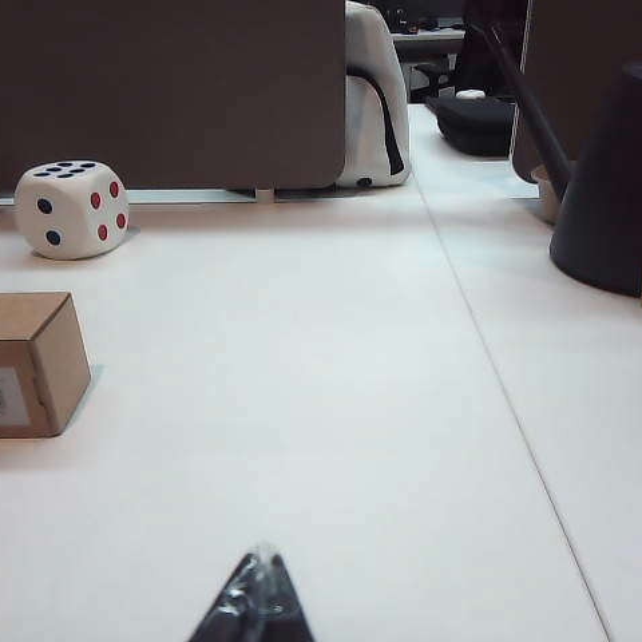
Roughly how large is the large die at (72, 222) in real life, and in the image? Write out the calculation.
Real size: about 10.3 cm
Endpoints: (72, 161), (72, 258)
Size in pixels = 258 - 161 = 97 px
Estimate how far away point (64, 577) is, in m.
0.277
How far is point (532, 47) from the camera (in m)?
0.633
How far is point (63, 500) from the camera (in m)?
0.319
